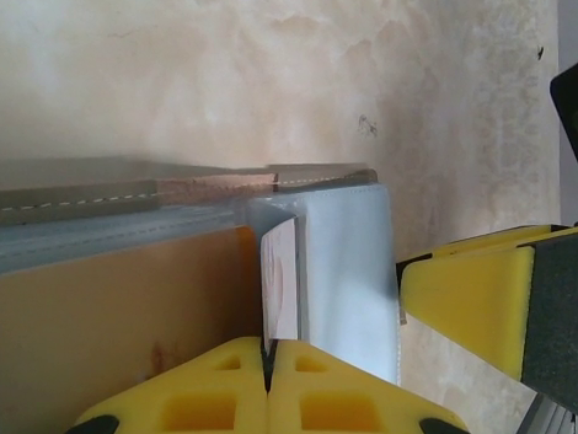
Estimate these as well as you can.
Comparing how far the point at 439,4 and the white plastic card @ 281,289 are from the camera, the farther is the point at 439,4.
Relative to the camera, the point at 207,289 sits at a depth of 98 millimeters.
The point at 256,30 and the white plastic card @ 281,289 sit about 67 millimeters from each other.
The point at 549,314 appears at a camera distance of 132 millimeters.
The front-to-back separation from the point at 256,30 back to the point at 554,144 is 368 millimeters.
From the lens, the point at 305,421 is about 72 millimeters away.
The z-distance from the camera to the point at 16,260 is 66 millimeters.
